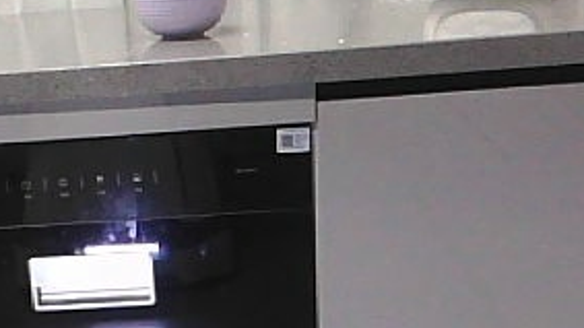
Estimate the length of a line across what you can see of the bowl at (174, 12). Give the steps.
Real size ≈ 11.0 cm
Opposite edges: (137, 12), (221, 12)
Size in pixels = 221 - 137 = 84 px
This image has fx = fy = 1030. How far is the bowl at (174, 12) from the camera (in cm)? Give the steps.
Distance = focal length · real size / size in pixels = 1030 · 11.0 / 84 = 134.9 cm
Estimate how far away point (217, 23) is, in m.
1.468
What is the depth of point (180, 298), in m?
1.337
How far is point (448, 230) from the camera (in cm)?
128.1
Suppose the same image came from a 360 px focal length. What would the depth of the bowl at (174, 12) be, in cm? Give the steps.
Distance = focal length · real size / size in pixels = 360 · 11.0 / 84 = 47.1 cm
